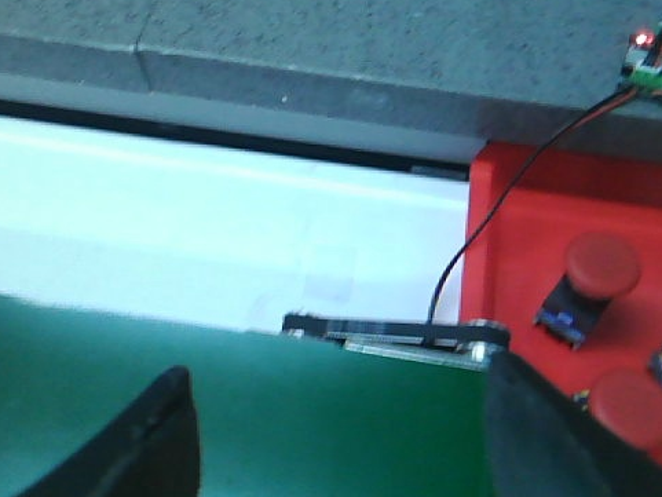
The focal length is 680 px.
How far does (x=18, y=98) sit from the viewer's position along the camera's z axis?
0.50m

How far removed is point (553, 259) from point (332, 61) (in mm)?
187

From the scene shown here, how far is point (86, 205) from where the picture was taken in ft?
1.52

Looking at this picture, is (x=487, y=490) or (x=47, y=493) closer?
(x=47, y=493)

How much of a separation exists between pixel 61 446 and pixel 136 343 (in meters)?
0.06

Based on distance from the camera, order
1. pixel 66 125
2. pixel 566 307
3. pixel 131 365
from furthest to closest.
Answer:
pixel 66 125
pixel 566 307
pixel 131 365

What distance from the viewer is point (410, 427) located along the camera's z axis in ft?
1.03

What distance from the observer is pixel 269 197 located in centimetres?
46.4

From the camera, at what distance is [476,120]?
40.2 centimetres

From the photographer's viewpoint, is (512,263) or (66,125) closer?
(512,263)

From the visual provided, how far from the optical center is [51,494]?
3.04 inches

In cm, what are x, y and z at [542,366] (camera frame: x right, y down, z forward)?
(12.2, 6.8, 39.5)

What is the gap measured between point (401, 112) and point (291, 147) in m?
0.11

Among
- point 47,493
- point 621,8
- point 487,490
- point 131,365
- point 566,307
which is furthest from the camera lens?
point 621,8

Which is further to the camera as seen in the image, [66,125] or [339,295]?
[66,125]

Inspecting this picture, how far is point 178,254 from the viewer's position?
0.44 meters

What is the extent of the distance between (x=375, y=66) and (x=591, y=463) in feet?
1.12

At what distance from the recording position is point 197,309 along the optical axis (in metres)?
0.42

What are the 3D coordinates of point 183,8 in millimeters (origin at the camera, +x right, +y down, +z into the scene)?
(-92, -150, 421)

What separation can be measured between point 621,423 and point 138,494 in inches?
10.66

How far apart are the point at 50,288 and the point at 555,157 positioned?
1.078 ft

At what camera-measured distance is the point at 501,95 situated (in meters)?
0.38

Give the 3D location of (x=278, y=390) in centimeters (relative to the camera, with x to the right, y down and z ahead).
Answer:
(-2.5, 6.7, 32.2)
